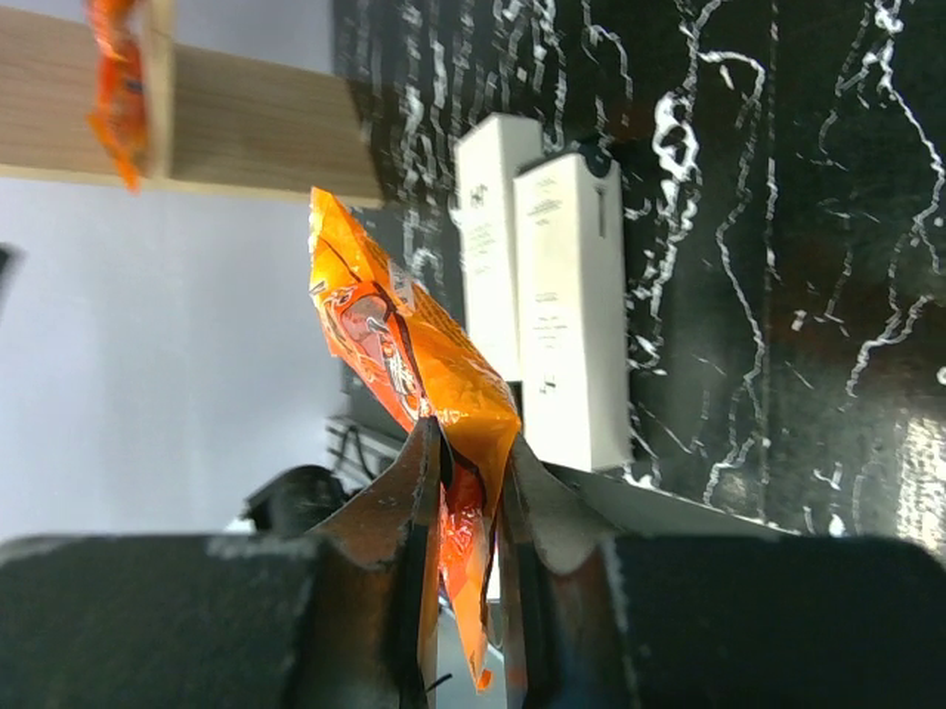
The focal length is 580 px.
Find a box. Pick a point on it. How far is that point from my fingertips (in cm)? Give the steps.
Where the fingertips would meet: at (471, 436), depth ≈ 14.9 cm
Box: at (569, 214), depth ≈ 30.0 cm
Forward = object depth − fingertip depth = 30.0 − 14.9 = 15.1 cm
Right of the fingertips ≈ 4.9 cm
Down from the fingertips ≈ -9.5 cm
Total distance = √(forward² + right² + down²) = √(15.1² + 4.9² + (-9.5)²) = 18.5 cm
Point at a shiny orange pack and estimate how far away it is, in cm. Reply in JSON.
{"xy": [392, 333], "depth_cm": 15.9}
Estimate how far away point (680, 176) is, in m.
0.28
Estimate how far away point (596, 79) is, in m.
0.33
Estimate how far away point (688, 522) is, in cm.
29.6
